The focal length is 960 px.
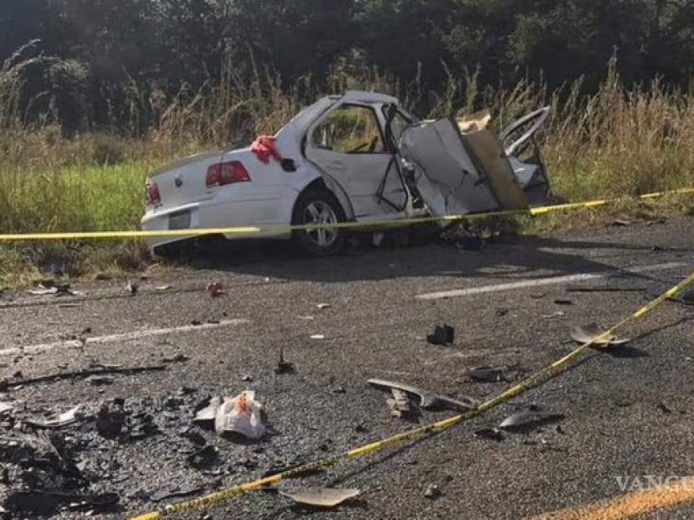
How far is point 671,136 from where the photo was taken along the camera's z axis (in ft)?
44.3

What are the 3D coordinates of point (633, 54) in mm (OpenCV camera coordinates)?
(10203, -7312, 34021)

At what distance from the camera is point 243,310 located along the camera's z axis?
658 cm

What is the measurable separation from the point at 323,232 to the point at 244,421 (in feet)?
16.5

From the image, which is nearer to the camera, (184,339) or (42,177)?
(184,339)

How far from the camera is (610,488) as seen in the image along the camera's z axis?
3.49 metres

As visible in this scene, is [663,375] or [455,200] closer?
[663,375]

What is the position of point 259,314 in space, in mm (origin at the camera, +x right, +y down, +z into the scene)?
(-588, 368, 6429)

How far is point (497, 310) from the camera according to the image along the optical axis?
6.37 m

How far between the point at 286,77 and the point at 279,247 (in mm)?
23608

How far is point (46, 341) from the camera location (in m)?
5.72

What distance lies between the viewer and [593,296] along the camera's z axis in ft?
22.2

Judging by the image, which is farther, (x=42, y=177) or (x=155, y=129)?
(x=155, y=129)

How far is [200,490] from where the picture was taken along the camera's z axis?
11.5 feet

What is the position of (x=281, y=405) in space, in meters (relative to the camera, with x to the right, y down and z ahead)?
(-0.30, 0.68, 4.45)

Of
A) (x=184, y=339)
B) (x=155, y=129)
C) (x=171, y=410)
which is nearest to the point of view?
(x=171, y=410)

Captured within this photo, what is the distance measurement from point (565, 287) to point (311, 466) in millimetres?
3862

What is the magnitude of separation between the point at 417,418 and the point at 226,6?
1498 inches

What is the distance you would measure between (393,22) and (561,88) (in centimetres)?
2100

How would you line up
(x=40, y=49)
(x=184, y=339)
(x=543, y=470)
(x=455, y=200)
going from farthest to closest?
(x=40, y=49) → (x=455, y=200) → (x=184, y=339) → (x=543, y=470)

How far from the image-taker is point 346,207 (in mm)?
9134

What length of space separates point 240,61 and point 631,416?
34919 mm

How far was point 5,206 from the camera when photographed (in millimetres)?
9464
